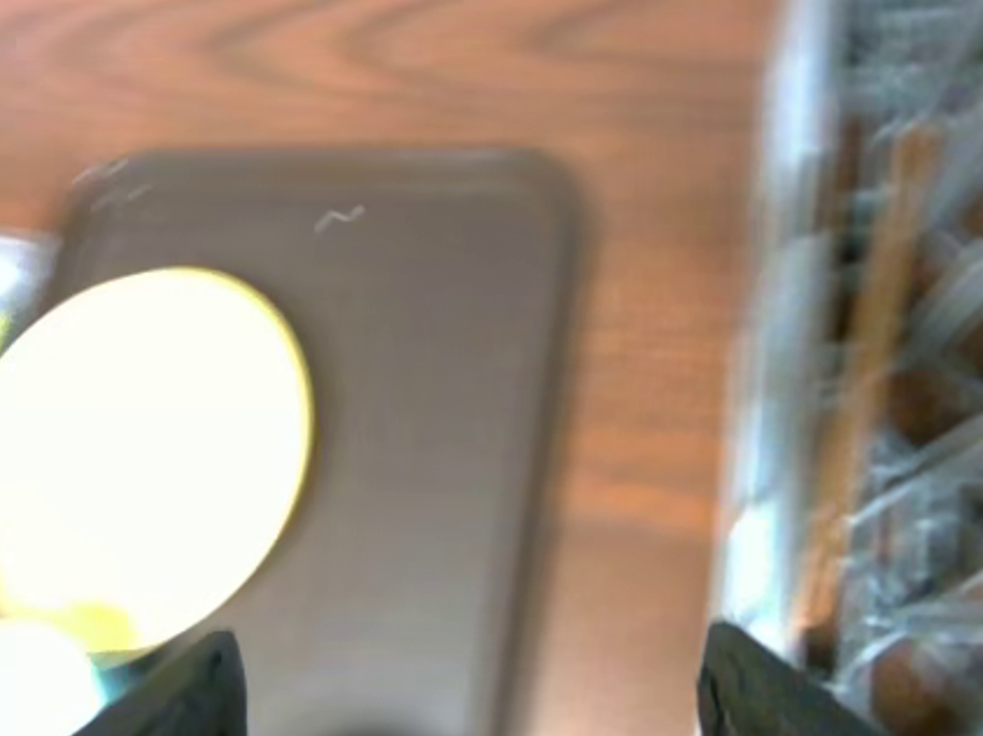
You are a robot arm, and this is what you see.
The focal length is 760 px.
How much reach is still needed along the approach axis to get level with the thin wooden chopstick at <872, 348>?
21.0 centimeters
Horizontal alignment with the thin wooden chopstick at <872, 348> requires moving which way, left or right?
right
